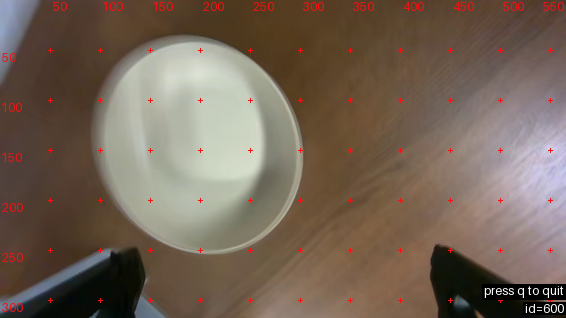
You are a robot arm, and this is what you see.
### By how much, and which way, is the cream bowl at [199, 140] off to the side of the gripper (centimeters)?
left: 9.1 cm

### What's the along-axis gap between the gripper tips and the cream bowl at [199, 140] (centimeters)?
approximately 22.4 cm

